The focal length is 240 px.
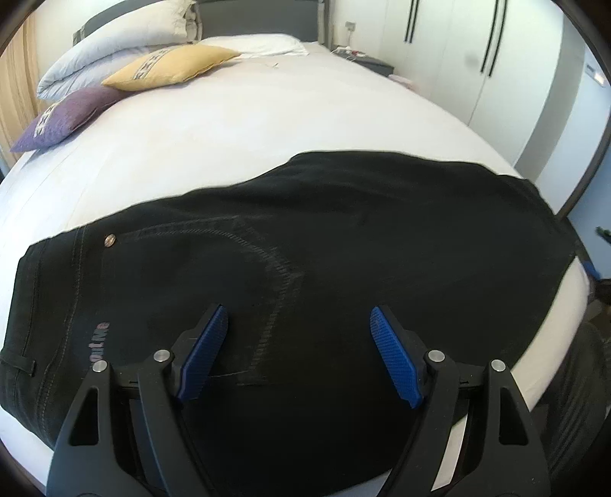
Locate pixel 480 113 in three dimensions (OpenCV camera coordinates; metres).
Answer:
(1.056, -0.785, 0.894)

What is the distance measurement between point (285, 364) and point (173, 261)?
0.356ft

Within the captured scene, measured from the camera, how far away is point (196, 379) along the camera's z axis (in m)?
0.073

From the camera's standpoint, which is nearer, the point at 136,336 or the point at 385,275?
the point at 136,336

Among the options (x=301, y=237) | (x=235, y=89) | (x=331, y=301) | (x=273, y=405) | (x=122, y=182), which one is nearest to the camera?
(x=273, y=405)

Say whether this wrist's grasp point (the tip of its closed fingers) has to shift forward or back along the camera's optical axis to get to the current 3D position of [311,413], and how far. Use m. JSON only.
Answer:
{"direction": "back", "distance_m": 0.024}

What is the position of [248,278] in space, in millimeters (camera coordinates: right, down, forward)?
(-34, 20, 156)

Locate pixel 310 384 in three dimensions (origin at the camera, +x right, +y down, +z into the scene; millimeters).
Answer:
(7, 76, 117)

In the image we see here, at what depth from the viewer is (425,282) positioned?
16.6cm

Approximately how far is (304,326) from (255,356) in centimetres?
3.5

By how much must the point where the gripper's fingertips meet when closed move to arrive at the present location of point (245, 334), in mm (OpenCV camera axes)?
(-32, 17, 2)

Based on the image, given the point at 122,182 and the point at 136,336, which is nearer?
the point at 136,336

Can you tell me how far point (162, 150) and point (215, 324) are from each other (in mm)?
310

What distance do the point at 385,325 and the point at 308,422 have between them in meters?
0.068

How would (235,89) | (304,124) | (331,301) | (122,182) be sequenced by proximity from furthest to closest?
(235,89) → (304,124) → (122,182) → (331,301)

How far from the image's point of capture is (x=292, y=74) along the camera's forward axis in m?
0.601

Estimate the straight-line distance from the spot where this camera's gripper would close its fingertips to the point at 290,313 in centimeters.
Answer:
1.5

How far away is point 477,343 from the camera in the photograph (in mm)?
134

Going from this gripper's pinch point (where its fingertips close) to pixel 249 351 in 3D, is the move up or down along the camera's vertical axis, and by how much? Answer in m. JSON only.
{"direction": "down", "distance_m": 0.025}

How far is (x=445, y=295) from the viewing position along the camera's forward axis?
0.522 ft

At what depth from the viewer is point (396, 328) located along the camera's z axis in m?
0.096

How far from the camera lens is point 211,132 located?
32.6cm

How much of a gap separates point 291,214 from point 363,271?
75 millimetres

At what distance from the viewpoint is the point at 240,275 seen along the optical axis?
157mm

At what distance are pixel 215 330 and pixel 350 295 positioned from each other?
90mm

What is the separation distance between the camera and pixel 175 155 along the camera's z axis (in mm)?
283

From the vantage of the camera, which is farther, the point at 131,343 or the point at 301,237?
the point at 301,237
